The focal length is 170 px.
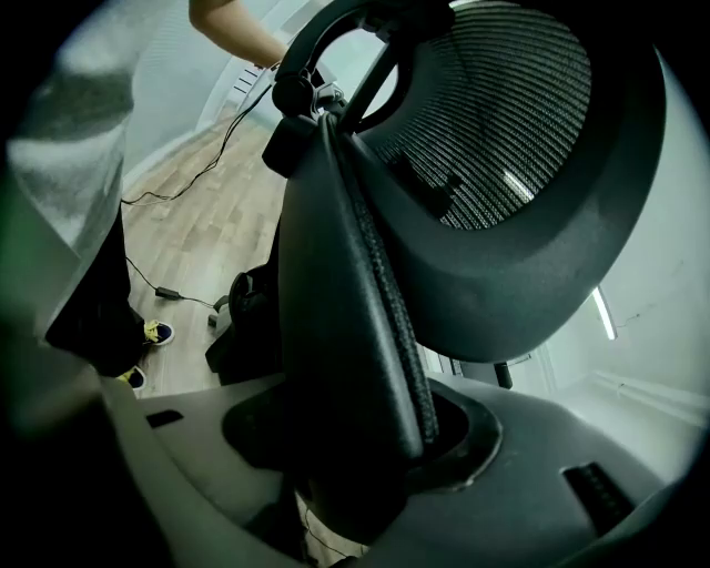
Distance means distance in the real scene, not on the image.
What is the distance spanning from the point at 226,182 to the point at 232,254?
741 millimetres

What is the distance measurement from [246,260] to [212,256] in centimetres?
22.8

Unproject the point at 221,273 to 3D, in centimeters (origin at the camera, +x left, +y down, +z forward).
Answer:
(81.7, -5.9, 85.1)

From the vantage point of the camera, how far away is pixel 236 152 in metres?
1.273

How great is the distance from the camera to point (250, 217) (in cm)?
116.4

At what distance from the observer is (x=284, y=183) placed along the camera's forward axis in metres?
1.699

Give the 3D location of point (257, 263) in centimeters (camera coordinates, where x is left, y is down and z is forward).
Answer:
(69.6, -14.0, 107.8)

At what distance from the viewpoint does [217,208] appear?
3.163 feet

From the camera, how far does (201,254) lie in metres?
0.785

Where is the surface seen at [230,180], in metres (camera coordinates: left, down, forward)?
(1.103, -0.900, 1.119)

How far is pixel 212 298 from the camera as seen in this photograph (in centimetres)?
76.0

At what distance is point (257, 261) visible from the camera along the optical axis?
1.084m

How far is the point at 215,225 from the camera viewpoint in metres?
0.915

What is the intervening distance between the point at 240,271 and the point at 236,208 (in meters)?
0.571

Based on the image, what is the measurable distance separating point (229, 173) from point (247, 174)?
20.9cm

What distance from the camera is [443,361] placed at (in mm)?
809

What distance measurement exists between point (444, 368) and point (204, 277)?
1.419 meters
